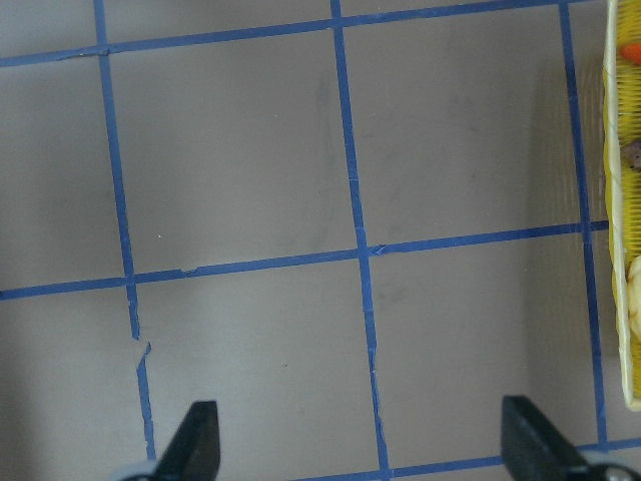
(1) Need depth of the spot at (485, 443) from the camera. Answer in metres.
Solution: 0.495 m
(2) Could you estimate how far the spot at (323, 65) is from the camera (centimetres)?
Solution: 47.4 cm
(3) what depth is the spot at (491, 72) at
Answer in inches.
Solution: 18.7 in
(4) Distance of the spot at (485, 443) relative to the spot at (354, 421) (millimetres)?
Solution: 143 mm
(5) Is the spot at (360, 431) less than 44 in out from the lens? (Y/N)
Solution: Y
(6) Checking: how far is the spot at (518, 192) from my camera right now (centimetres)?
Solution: 48.2 cm
